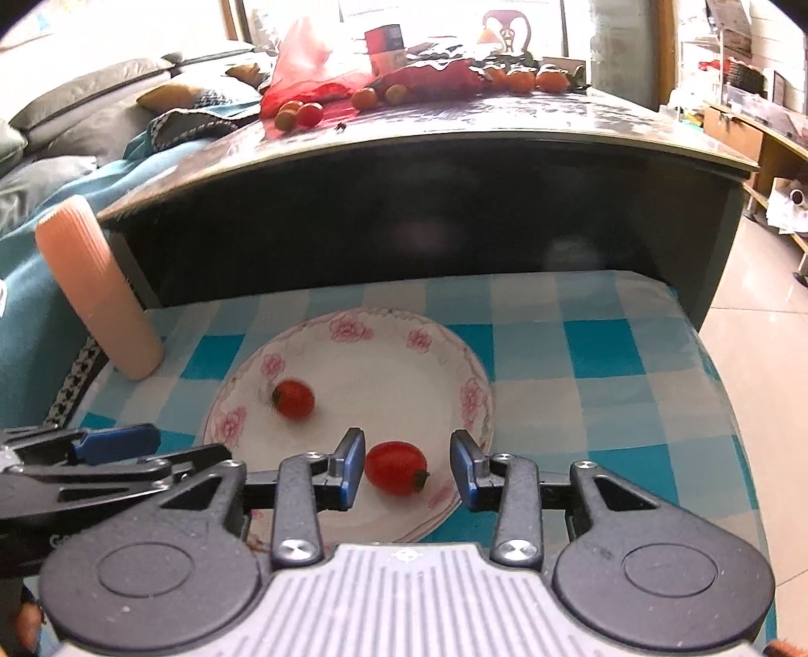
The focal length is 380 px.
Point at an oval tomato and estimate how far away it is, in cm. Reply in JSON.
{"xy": [397, 468], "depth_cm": 18.8}
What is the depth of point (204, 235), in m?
0.31
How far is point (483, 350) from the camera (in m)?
0.27
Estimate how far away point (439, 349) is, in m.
0.25
